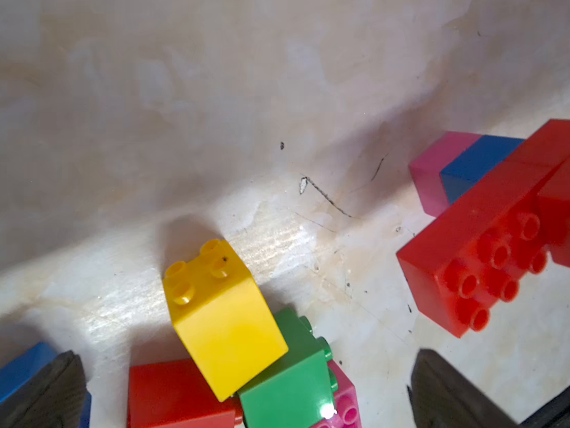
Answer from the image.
Using the yellow brick at column 225, row 327 as the anchor, say whether the blue brick at column 486, row 153 is right or left of it in the image.
Answer: Right.
Relative to the green brick at column 287, row 398, tell me if the blue brick at column 486, row 153 is right or left in the image.
Answer: Right.
Is the yellow brick at column 225, row 327 narrow enough for the fingers, given they open to 0.08m?
Answer: Yes.
On the screen, which way vertically is the yellow brick at column 225, row 327 from the green brick at column 287, row 398? Up or down?
Answer: Up.
When the yellow brick at column 225, row 327 is moved to the blue brick at column 486, row 153, is the motion up or down in the image?
Answer: Up.
